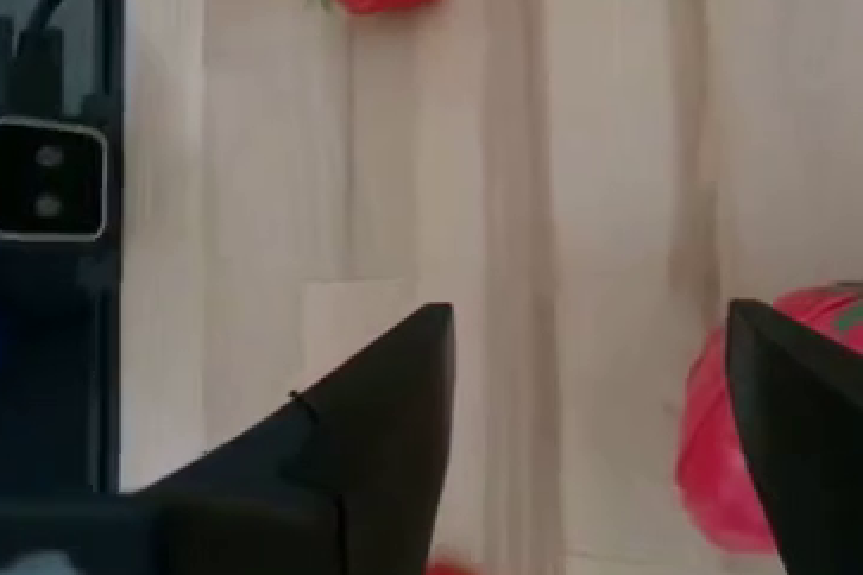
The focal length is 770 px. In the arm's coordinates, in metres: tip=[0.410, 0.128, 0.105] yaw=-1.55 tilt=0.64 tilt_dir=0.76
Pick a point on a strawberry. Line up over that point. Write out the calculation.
Strawberry: pixel (714, 464)
Spot straight below the gripper: (736, 310)
Error right in the image: about 0.001 m
Error up in the image: about -0.031 m
Image right, in the arm's axes = (cos(yaw), sin(yaw)) = (cos(-1.55), sin(-1.55)) = (0.021, -1.000)
Image up, in the arm's axes = (-sin(yaw), cos(yaw)) = (1.000, 0.021)
Move = error right * image right + error up * image up = 0.001 * (0.021, -1.000) + (-0.031) * (1.000, 0.021) = (-0.031, -0.002) m
New position = tip + move = (0.410, 0.128) + (-0.031, -0.002) = (0.379, 0.126) m
Distance to move = sqrt((-0.031)^2 + (-0.002)^2) = 0.031 m
Lined up already (within 0.02 m)? 0.031 >= 0.02, so no
